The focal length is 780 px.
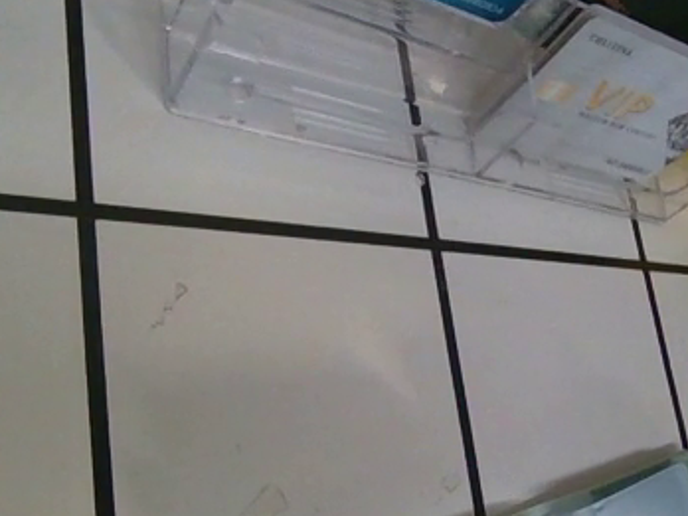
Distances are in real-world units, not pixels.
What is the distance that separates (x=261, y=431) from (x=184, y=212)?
0.056 metres

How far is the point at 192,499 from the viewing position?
0.559ft

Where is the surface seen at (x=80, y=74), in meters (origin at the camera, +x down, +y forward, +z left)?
(-0.042, 0.194, 0.061)

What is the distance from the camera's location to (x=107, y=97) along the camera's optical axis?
0.643 ft

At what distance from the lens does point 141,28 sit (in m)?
0.208

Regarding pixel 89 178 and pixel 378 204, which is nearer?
pixel 89 178

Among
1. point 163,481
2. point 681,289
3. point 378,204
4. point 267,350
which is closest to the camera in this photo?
point 163,481

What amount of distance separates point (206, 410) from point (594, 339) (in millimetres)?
139

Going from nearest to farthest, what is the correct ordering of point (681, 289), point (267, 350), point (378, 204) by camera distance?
point (267, 350) < point (378, 204) < point (681, 289)

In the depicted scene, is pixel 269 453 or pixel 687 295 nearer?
pixel 269 453

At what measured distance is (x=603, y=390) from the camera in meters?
0.250

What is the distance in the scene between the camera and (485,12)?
8.77 inches

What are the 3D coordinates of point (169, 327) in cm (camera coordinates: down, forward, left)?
(1.6, 18.3, 4.0)

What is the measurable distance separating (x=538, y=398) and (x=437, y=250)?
0.181ft

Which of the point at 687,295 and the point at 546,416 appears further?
the point at 687,295

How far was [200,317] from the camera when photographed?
7.38 inches

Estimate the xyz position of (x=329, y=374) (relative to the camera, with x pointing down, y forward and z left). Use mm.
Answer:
(30, 200, 4)

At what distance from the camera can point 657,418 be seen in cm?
26.0

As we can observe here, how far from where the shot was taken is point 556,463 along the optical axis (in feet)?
0.750

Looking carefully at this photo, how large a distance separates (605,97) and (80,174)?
148mm

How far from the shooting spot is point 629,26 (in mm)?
208

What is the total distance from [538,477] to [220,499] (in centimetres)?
9.9

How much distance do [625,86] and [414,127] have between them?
6.4cm
